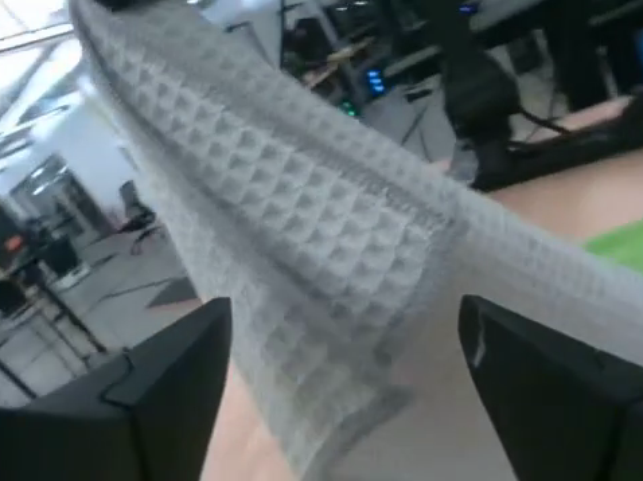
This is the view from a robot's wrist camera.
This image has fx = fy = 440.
> How far from the tips of my gripper is the towel seen at (319, 227)?
1: 1in
2: 2in
1: 1in
